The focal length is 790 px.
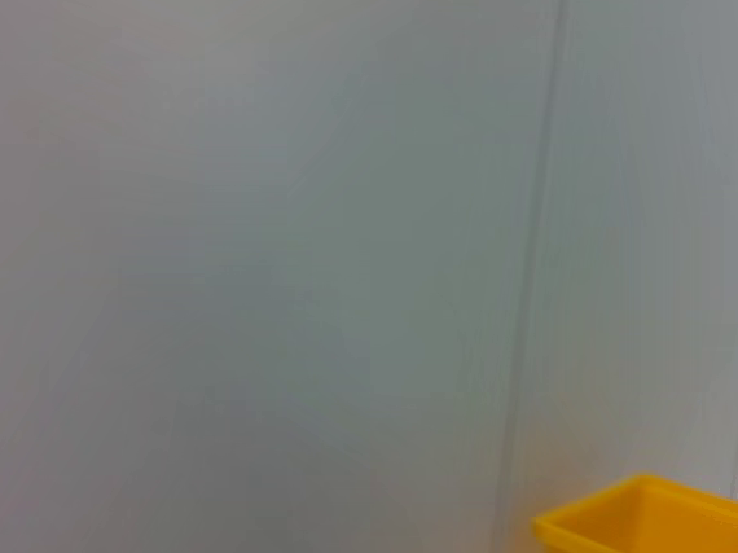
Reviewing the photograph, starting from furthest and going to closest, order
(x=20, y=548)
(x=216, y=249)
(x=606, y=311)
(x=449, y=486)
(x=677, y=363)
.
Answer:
(x=677, y=363) → (x=606, y=311) → (x=449, y=486) → (x=216, y=249) → (x=20, y=548)

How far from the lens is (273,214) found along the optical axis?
33.4 centimetres

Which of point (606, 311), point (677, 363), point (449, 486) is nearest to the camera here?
point (449, 486)

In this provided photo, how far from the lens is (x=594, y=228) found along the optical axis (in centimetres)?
50.7

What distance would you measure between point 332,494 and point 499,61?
23.7 centimetres

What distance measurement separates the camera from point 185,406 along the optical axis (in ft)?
1.041

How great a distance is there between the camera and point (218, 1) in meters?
0.305

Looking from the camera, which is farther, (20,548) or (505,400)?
(505,400)

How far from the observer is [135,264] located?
0.968 ft

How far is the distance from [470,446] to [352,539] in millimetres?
94

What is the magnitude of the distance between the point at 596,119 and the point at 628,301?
0.136 meters

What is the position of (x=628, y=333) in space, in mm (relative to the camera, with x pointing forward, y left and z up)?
(560, -183, -40)

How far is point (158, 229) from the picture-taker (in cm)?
30.0

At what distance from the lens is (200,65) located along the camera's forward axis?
30.4 cm

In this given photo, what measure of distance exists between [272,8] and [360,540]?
0.843ft

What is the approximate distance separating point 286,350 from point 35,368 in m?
0.108

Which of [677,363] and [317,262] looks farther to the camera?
[677,363]

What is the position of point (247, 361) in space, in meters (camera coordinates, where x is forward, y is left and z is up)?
(0.335, 0.052, -0.036)

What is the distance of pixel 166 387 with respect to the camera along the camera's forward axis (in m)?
0.310

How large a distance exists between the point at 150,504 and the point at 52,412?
59 millimetres

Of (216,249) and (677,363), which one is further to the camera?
(677,363)

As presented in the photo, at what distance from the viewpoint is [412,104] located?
1.243 ft

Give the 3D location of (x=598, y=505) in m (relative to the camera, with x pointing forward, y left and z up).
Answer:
(0.502, -0.145, -0.145)
